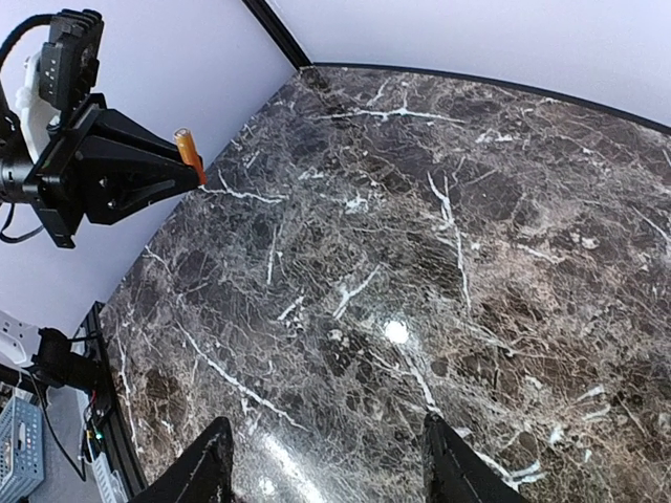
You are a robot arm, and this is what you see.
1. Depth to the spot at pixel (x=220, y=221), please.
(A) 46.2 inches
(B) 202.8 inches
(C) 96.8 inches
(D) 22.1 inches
D
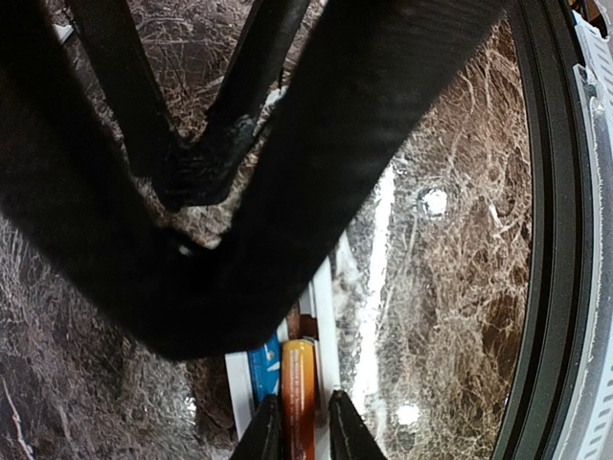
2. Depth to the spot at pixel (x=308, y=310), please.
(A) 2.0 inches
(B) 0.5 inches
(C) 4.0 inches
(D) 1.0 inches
C
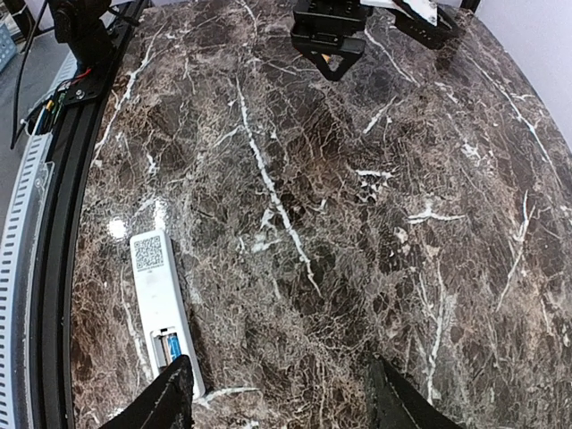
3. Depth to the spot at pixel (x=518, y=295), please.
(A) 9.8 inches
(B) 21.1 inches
A
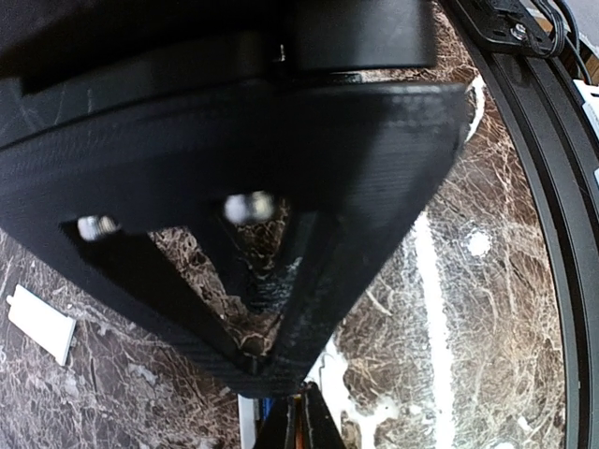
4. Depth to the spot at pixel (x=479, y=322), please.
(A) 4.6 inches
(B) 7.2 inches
A
